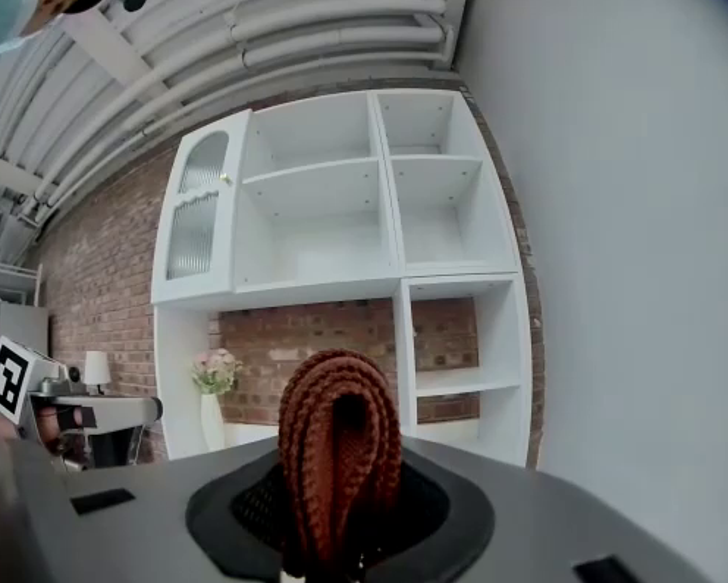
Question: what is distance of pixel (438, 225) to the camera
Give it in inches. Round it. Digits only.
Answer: 31

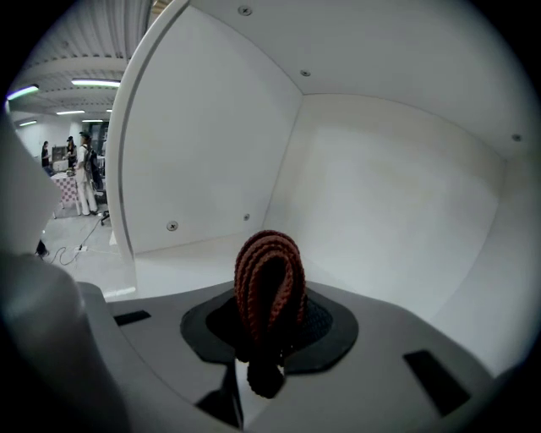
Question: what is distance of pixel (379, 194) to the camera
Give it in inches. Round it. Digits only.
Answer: 6

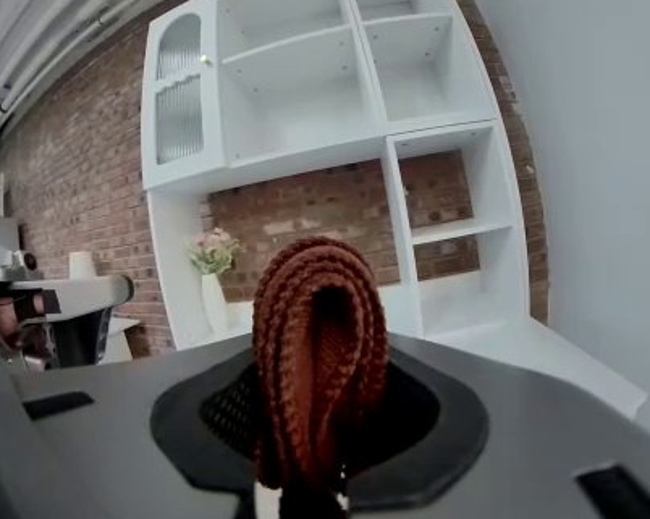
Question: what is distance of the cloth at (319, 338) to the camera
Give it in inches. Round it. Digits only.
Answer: 3

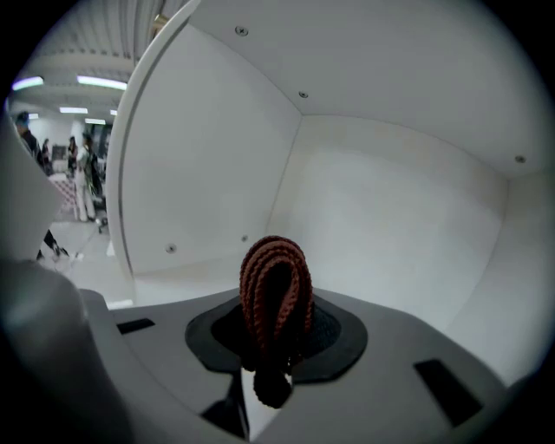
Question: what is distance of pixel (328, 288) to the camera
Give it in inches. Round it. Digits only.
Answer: 8

